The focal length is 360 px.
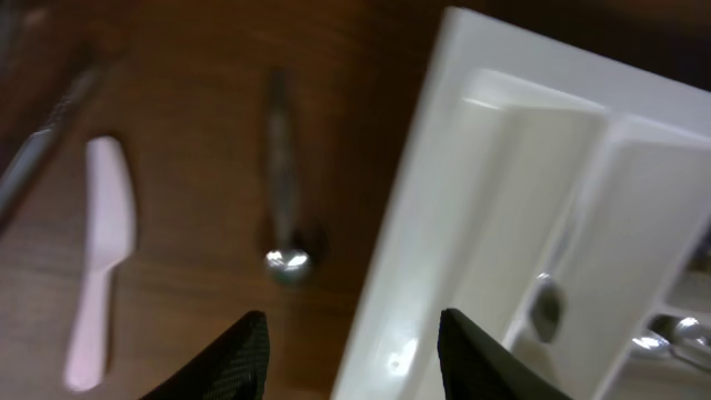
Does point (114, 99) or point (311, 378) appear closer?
point (114, 99)

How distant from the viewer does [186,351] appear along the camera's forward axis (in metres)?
0.247

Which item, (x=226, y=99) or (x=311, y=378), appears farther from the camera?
(x=311, y=378)

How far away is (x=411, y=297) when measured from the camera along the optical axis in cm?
25.3

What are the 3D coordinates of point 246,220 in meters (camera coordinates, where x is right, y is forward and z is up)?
(-0.068, 0.222, -0.012)

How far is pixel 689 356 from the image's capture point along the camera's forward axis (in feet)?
0.977

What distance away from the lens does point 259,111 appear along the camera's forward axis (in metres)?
0.202

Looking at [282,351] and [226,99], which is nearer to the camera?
[226,99]

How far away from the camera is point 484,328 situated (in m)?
0.220

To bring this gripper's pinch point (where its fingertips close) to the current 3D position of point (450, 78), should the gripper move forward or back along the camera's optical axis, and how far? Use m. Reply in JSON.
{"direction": "forward", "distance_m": 0.066}

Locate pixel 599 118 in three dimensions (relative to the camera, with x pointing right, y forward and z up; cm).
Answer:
(11.9, 17.6, 4.1)

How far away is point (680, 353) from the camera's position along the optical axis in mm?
296

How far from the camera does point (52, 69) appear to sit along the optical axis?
0.605 feet

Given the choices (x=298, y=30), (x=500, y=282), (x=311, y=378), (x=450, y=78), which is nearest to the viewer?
(x=450, y=78)

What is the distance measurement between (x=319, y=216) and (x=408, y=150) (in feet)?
0.223

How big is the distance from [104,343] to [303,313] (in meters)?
0.133

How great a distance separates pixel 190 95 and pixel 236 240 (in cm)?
8.9

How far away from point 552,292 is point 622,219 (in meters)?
0.070

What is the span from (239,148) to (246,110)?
0.072ft

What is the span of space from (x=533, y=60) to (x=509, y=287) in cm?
12.1

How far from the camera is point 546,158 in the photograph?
194mm

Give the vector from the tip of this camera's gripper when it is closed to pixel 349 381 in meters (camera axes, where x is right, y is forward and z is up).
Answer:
(-0.003, 0.114, -0.072)

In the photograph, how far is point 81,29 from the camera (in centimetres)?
18.0

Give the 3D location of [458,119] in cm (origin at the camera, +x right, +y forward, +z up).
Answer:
(6.1, 21.5, 4.9)

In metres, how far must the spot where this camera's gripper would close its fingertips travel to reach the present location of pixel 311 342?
0.177

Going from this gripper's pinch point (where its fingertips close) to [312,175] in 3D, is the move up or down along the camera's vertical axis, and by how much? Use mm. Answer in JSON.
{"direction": "up", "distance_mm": 49}

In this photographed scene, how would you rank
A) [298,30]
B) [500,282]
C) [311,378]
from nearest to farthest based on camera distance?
[298,30]
[500,282]
[311,378]
